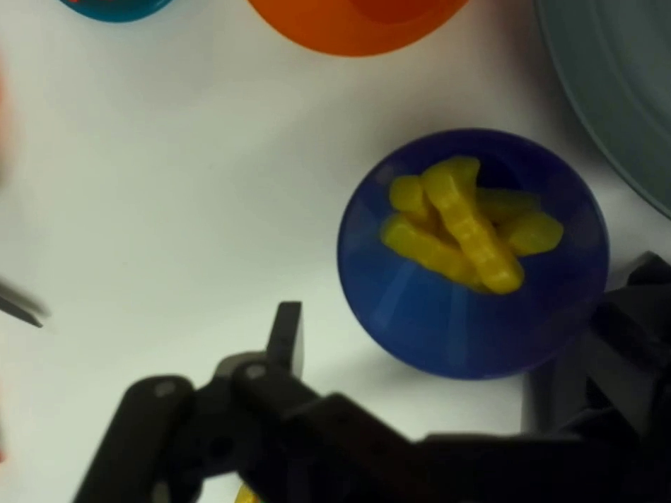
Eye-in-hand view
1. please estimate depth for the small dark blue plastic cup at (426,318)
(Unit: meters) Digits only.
0.162
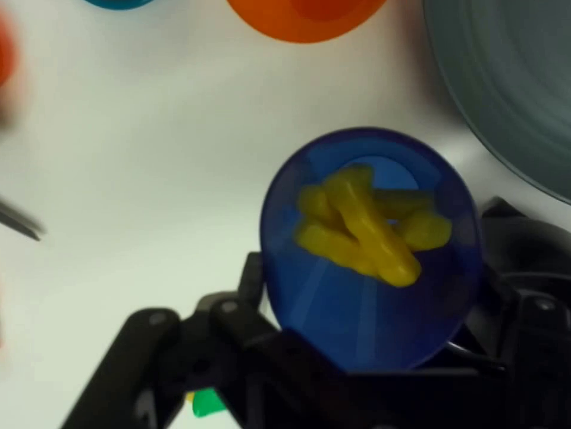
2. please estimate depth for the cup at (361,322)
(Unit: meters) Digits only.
0.158
